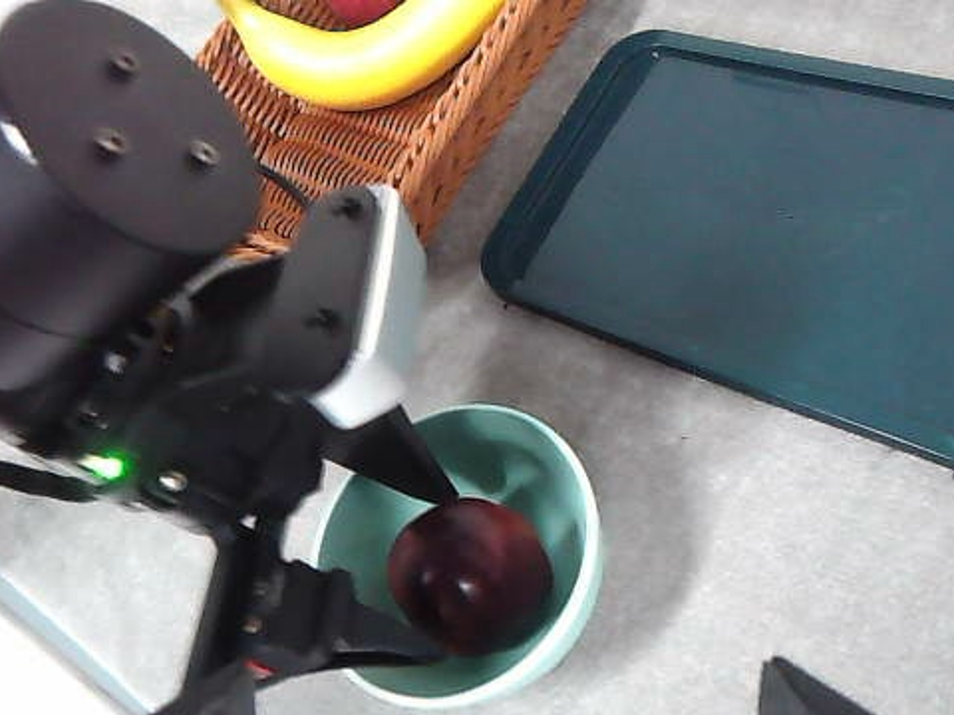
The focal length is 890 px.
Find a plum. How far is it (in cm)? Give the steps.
Position in the image: (470, 572)
Opposite edges: (436, 506), (507, 648)
Size in pixels = √((507 − 436)² + (648 − 506)²) = 159 px
Real size ≈ 6.0 cm
Depth = focal length × real size ÷ size in pixels = 890 × 6.0 ÷ 159 = 33.6 cm
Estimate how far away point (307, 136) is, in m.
0.529
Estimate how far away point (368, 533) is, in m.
0.380
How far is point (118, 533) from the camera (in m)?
0.480
